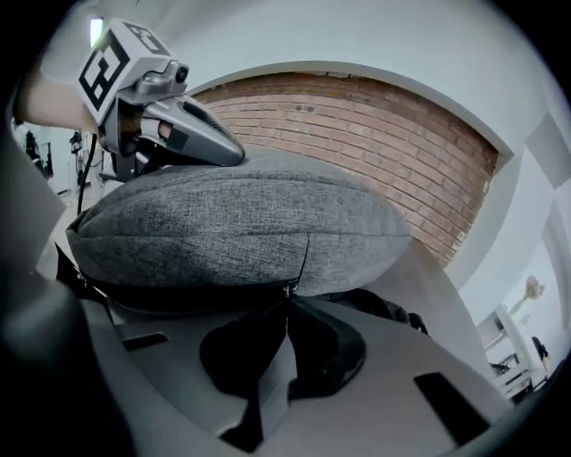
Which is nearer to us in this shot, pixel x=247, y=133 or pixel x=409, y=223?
pixel x=409, y=223
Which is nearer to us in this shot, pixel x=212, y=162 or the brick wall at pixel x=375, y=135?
pixel x=212, y=162
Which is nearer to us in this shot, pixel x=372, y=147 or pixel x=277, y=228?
pixel x=277, y=228
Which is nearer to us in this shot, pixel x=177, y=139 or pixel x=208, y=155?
pixel x=177, y=139
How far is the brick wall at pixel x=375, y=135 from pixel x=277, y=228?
about 741 mm
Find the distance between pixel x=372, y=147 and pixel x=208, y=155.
about 720 mm
